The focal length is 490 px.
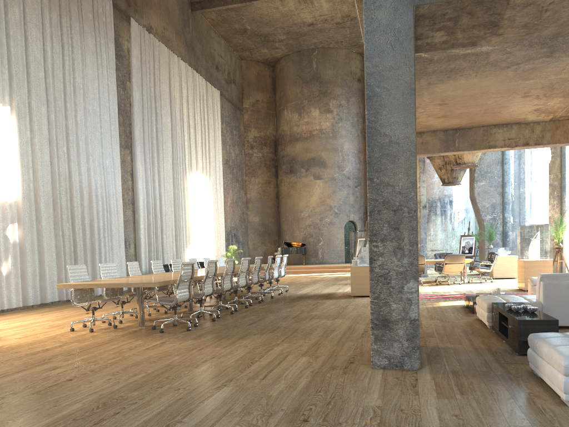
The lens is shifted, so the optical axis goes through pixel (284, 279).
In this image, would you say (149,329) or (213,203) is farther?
(213,203)

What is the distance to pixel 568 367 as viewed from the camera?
10.9ft

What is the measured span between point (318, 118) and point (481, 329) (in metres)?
21.1

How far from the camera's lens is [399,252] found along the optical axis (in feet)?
14.7

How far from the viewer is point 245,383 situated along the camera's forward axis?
425 cm

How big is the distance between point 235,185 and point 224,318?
17.8 meters

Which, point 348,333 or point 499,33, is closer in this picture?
point 499,33

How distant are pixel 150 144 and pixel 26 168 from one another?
19.9 feet

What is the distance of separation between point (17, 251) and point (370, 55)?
925 cm

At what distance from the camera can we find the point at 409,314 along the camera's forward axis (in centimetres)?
450

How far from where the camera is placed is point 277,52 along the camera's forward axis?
25745 millimetres

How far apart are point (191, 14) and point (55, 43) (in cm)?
998

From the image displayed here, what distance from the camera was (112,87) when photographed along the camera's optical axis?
14.5 meters

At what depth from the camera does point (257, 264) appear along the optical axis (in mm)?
10837

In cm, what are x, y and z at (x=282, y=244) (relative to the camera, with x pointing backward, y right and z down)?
(-2771, -11, -197)

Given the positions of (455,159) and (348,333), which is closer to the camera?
(348,333)

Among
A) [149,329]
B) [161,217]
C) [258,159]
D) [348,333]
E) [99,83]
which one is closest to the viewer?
[348,333]

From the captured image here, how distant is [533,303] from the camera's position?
640 centimetres

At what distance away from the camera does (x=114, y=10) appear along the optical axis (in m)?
14.9

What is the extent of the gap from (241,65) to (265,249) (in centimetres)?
1004

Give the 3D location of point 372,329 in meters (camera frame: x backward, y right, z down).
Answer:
(-4.60, 0.83, 0.47)

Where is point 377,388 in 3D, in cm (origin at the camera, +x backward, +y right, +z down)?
(-395, 75, 88)

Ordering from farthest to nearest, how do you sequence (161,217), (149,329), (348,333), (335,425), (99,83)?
(161,217)
(99,83)
(149,329)
(348,333)
(335,425)
